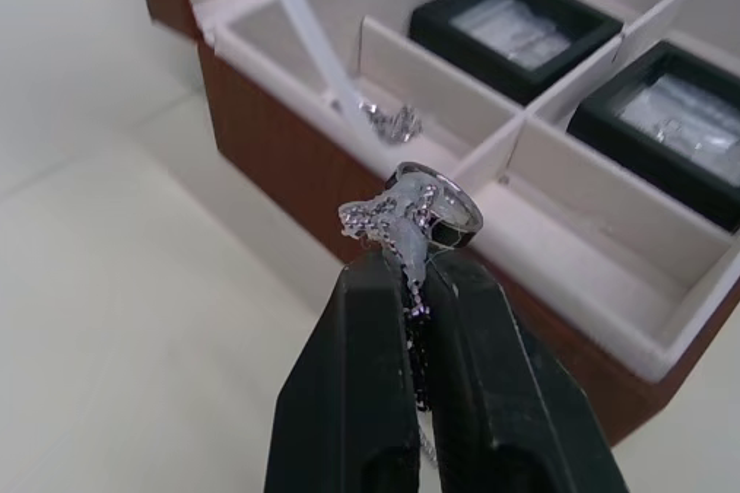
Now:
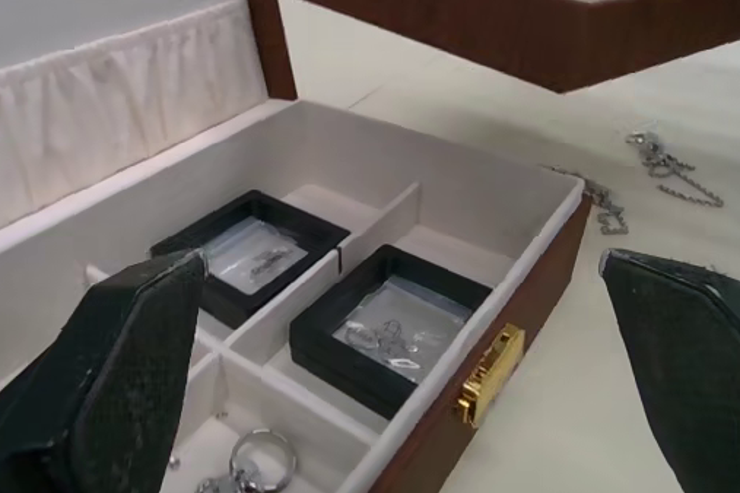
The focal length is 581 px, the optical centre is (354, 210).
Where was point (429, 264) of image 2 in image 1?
[713, 67]
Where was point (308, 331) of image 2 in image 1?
[594, 114]
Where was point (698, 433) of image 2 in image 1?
on the gripper
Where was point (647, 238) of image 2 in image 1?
out of view
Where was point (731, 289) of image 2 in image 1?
on the gripper
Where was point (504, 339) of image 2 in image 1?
out of view
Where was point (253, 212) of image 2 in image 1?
out of view
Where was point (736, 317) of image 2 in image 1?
on the gripper
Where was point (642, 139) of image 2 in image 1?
out of view
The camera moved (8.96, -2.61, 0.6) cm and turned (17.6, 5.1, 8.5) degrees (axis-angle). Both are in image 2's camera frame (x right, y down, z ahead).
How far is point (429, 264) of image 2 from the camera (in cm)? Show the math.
Same point in image 1: (713, 67)
Lens distortion: small
Corrected for the turn = (713, 67) rotated by (-17.6, -5.1, -8.5) degrees = (623, 207)
Parallax in x = 623 − 429 = 194 px
Pixels from centre = 623 − 354 = 269 px
Depth = (focal length × move right − pixels from centre × move ahead) / parallax = (581 × 8.96 − 269 × 0.6) / 194 = (5205.76 − 161.4) / 194 = 5044.36 / 194 = 26.0 cm
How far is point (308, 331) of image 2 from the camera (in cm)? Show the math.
Same point in image 1: (594, 114)
Lens distortion: small
Corrected for the turn = (594, 114) rotated by (-17.6, -5.1, -8.5) degrees = (530, 264)
Parallax in x = 530 − 308 = 222 px
Pixels from centre = 530 − 354 = 176 px
Depth = (focal length × move right − pixels from centre × move ahead) / parallax = (581 × 8.96 − 176 × 0.6) / 222 = (5205.76 − 105.6) / 222 = 5100.16 / 222 = 23.0 cm
